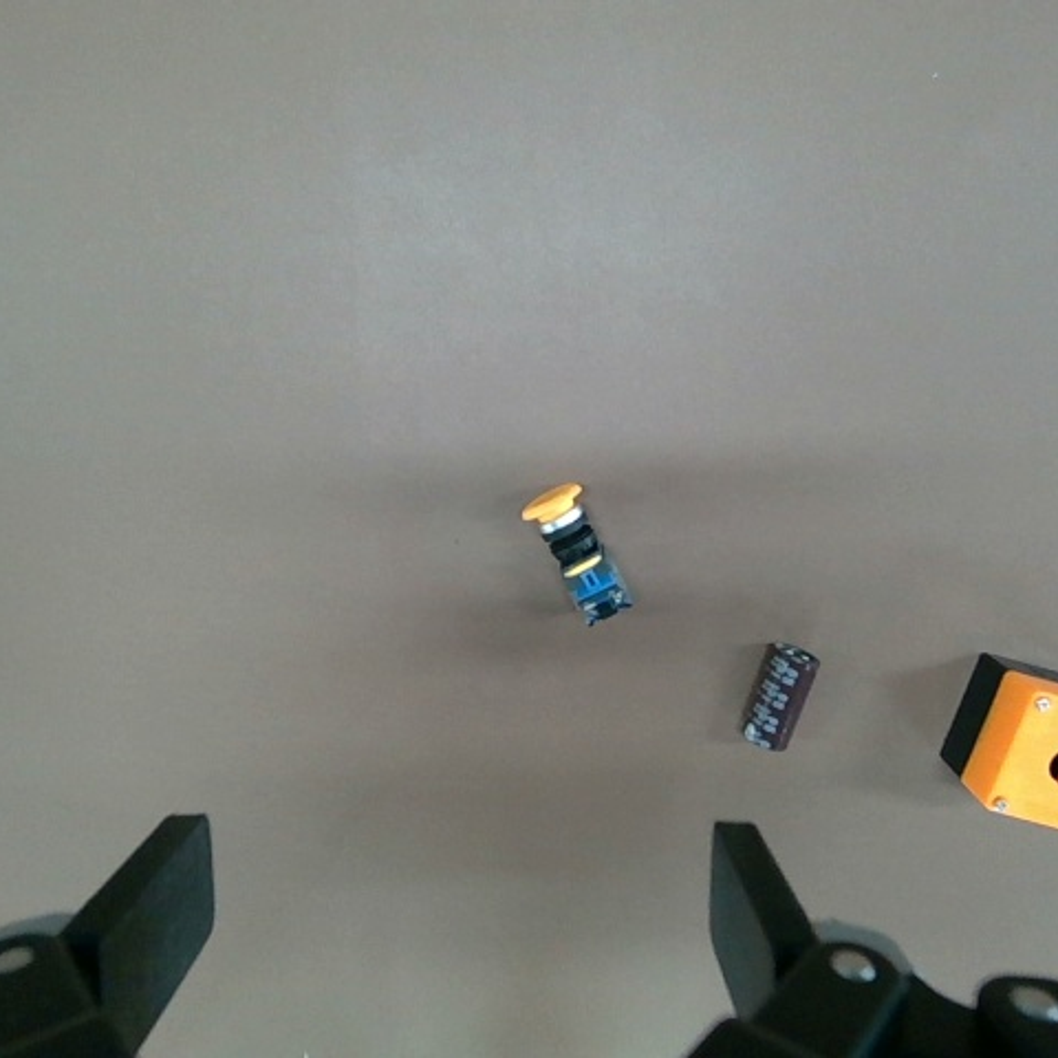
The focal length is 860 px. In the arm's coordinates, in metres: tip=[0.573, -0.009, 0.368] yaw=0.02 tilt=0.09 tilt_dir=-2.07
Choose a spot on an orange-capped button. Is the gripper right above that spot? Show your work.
Orange-capped button: at (576, 554)
Spot straight below the gripper: (526, 523)
Offset right in the image ≈ 0.029 m
Offset up in the image ≈ -0.018 m
Image right, in the arm's axes = (cos(yaw), sin(yaw)) = (cos(0.02), sin(0.02)) = (1.000, 0.020)
Image up, in the arm's axes = (-sin(yaw), cos(yaw)) = (-0.020, 1.000)
Move = offset right · image right + offset up · image up = 0.029 · (1.000, 0.020) + (-0.018) · (-0.020, 1.000) = (0.029, -0.017) m
Goal = tip + move = (0.573, -0.009) + (0.029, -0.017) = (0.602, -0.026) m
Length of the move = √(0.029² + (-0.017)²) = 0.034 m
Lined up (within 0.02 m)? 0.034 ≥ 0.02, so no
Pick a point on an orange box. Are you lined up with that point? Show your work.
Orange box: at (1050, 748)
Spot straight below the gripper: (526, 523)
Offset right in the image ≈ 0.297 m
Offset up in the image ≈ -0.124 m
Image right, in the arm's axes = (cos(yaw), sin(yaw)) = (cos(0.02), sin(0.02)) = (1.000, 0.020)
Image up, in the arm's axes = (-sin(yaw), cos(yaw)) = (-0.020, 1.000)
Move = offset right · image right + offset up · image up = 0.297 · (1.000, 0.020) + (-0.124) · (-0.020, 1.000) = (0.299, -0.118) m
Goal = tip + move = (0.573, -0.009) + (0.299, -0.118) = (0.872, -0.127) m
Length of the move = √(0.299² + (-0.118)²) = 0.321 m
Lined up (within 0.02 m)? 0.321 ≥ 0.02, so no
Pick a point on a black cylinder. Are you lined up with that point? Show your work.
Black cylinder: at (779, 695)
Spot straight below the gripper: (526, 523)
Offset right in the image ≈ 0.152 m
Offset up in the image ≈ -0.106 m
Image right, in the arm's axes = (cos(yaw), sin(yaw)) = (cos(0.02), sin(0.02)) = (1.000, 0.020)
Image up, in the arm's axes = (-sin(yaw), cos(yaw)) = (-0.020, 1.000)
Move = offset right · image right + offset up · image up = 0.152 · (1.000, 0.020) + (-0.106) · (-0.020, 1.000) = (0.154, -0.103) m
Goal = tip + move = (0.573, -0.009) + (0.154, -0.103) = (0.727, -0.112) m
Length of the move = √(0.154² + (-0.103)²) = 0.185 m
Lined up (within 0.02 m)? 0.185 ≥ 0.02, so no
